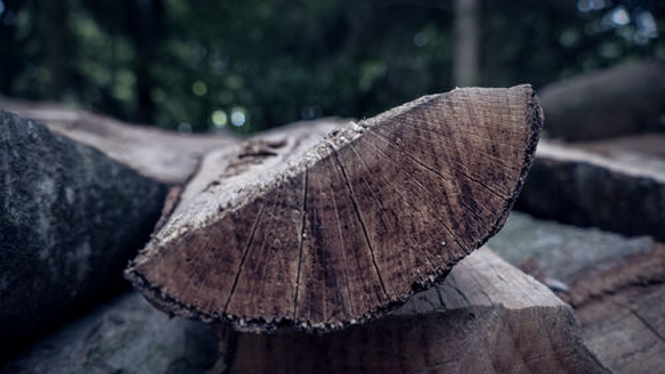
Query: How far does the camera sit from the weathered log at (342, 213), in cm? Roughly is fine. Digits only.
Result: 31
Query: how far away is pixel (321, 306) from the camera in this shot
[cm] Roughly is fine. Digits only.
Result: 30
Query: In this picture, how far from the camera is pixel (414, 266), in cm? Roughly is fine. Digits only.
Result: 31
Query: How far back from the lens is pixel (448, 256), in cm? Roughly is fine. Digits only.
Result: 31
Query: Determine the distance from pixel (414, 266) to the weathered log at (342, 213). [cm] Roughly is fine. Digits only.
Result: 6
